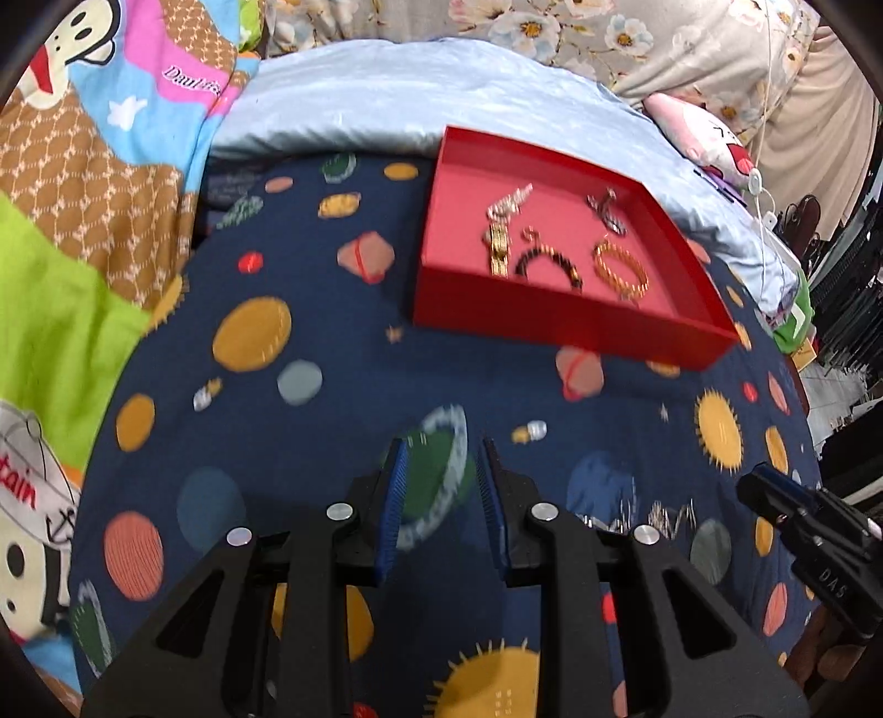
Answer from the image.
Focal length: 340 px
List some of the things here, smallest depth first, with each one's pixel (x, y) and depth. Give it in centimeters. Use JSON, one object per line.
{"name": "red box", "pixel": [682, 320], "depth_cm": 17.4}
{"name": "gold bracelet", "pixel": [497, 239], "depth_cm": 25.0}
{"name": "black beaded bracelet", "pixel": [570, 269], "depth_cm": 25.1}
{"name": "gold bracelet", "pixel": [627, 291], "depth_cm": 25.1}
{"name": "silver hair clip", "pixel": [501, 211], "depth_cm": 27.7}
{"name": "silver hair clip", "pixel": [602, 208], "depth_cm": 32.1}
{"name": "light blue blanket", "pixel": [377, 95], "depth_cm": 35.9}

